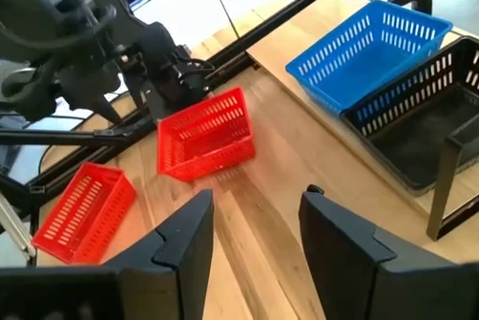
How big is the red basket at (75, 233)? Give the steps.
True span ≈ 15.4 cm
Edges: (60, 260), (112, 168)
Apparent span = √((112 − 60)² + (260 − 168)²) = 106 px
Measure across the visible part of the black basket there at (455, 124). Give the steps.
True span ≈ 10.8 cm
Edges: (419, 66), (478, 160)
Apparent span = √((478 − 419)² + (160 − 66)²) = 111 px
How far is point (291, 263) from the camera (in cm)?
35.6
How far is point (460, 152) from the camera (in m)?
0.18
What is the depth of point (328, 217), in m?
0.08
